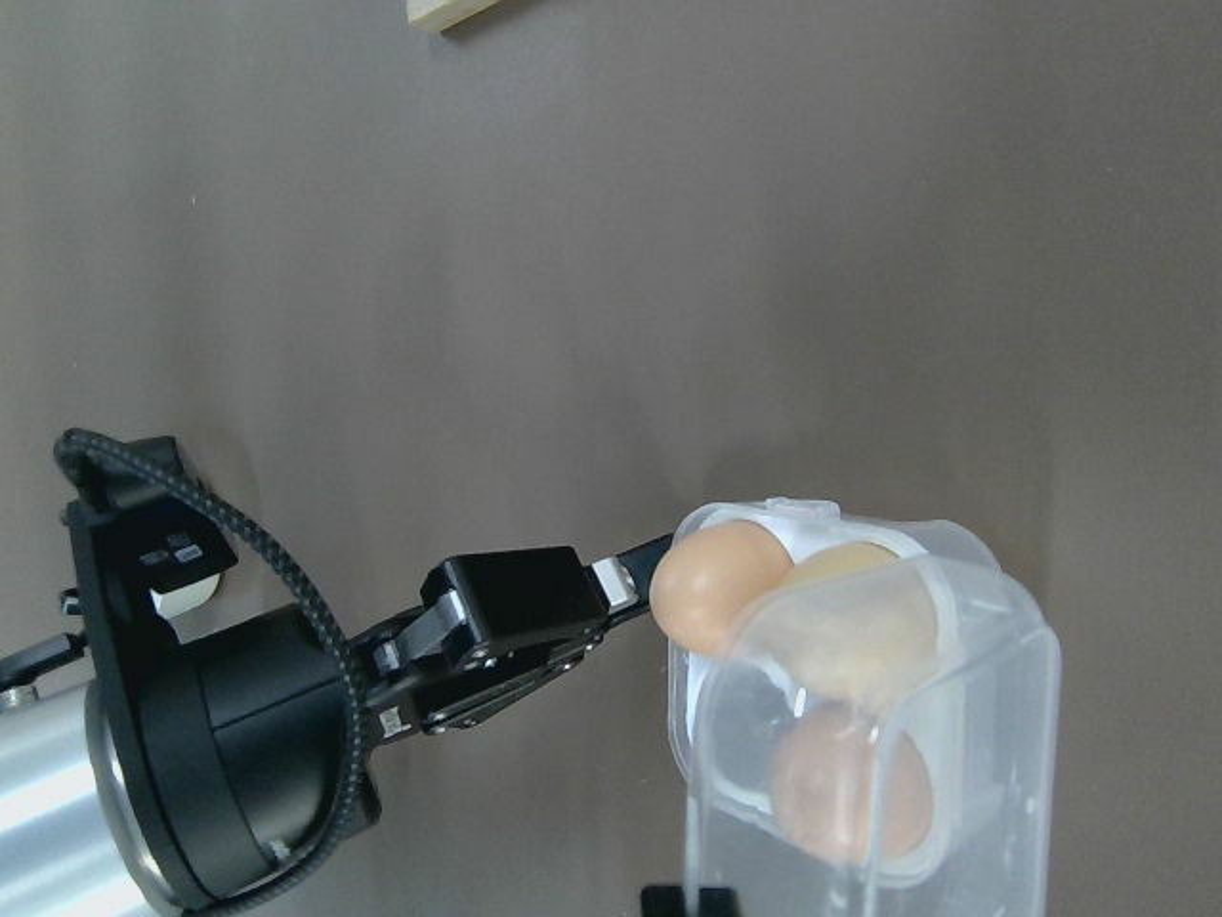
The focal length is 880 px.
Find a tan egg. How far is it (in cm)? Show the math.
Position in the image: (732, 562)
Opposite edges: (668, 637), (757, 524)
Size in the image = sqrt((757 - 668)**2 + (637 - 524)**2) = 144 px
Actual size ~ 4.4 cm
Depth = focal length * actual size / size in the image = 880 * 4.4 / 144 = 26.9 cm
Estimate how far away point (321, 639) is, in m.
0.24
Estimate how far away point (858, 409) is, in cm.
29.5
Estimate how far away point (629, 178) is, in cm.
35.3
